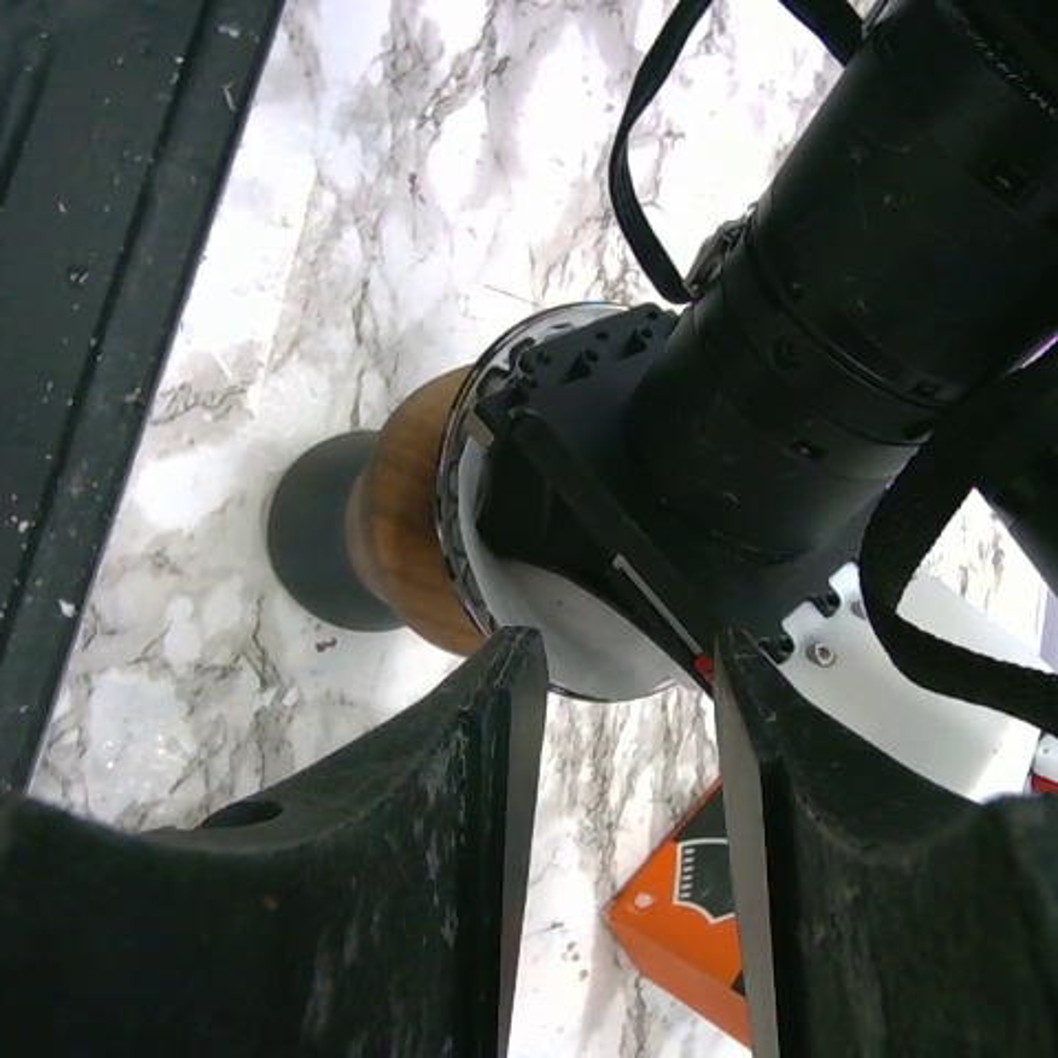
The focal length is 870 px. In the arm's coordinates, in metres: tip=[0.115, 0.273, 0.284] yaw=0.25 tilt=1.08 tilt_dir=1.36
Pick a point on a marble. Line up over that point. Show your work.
Marble: at (415, 199)
Going straight down, the gripper lands at: (232, 611)
Offset right in the picture ~ 0.079 m
Offset up in the picture ~ 0.196 m
Picture right, in the arm's axes = (cos(yaw), sin(yaw)) = (cos(0.25), sin(0.25)) = (0.969, 0.247)
Picture up, in the arm's axes = (-sin(yaw), cos(yaw)) = (-0.247, 0.969)
Move = offset right * picture right + offset up * picture up = 0.079 * (0.969, 0.247) + 0.196 * (-0.247, 0.969) = (0.028, 0.209) m
Goal = tip + move = (0.115, 0.273) + (0.028, 0.209) = (0.143, 0.482) m
Length of the move = sqrt(0.028**2 + 0.209**2) = 0.211 m
Lined up already (within 0.02 m)? 0.211 >= 0.02, so no
